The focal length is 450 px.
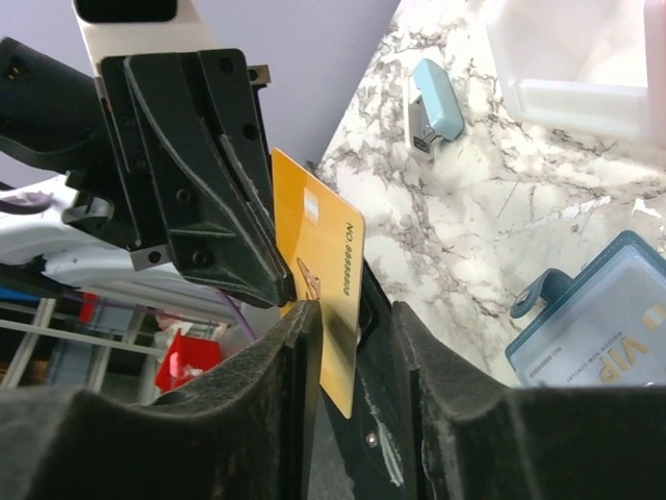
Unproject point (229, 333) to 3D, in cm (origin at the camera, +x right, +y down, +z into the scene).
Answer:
(-18.4, 15.1, 83.0)

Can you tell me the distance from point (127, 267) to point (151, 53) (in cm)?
31.8

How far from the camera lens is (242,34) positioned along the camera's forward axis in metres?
0.627

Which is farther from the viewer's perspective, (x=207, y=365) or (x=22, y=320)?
(x=22, y=320)

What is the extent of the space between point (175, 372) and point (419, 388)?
0.778 metres

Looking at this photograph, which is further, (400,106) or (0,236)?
(400,106)

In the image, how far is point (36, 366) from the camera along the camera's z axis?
2642 millimetres

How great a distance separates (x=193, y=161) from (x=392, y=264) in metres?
0.269

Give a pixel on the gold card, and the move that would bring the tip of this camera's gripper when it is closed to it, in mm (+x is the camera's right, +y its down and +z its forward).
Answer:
(328, 260), offset (-9, -16, -10)

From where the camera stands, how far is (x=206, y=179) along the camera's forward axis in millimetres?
187

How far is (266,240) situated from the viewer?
175 mm

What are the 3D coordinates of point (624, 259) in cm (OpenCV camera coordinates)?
(14.9, 0.5, 21.7)

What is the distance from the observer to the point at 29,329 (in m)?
2.642

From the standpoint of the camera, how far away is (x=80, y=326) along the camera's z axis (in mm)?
2692

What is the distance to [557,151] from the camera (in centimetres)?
28.9

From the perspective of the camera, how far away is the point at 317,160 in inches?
28.85

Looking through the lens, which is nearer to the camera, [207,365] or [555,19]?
[555,19]

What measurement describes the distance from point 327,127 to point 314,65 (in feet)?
0.308
